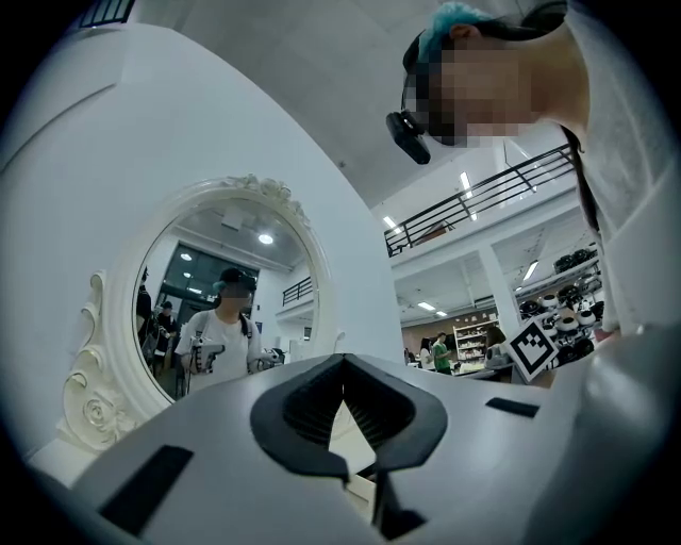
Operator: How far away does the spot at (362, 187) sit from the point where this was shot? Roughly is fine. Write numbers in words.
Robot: four hundred twenty-four centimetres
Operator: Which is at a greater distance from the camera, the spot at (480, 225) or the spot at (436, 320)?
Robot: the spot at (436, 320)
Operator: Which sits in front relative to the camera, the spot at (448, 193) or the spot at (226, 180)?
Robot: the spot at (226, 180)
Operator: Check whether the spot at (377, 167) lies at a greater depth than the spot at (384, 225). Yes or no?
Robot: no
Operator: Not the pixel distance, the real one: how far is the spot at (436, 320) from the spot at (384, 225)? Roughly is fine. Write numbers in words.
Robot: four hundred forty-two centimetres
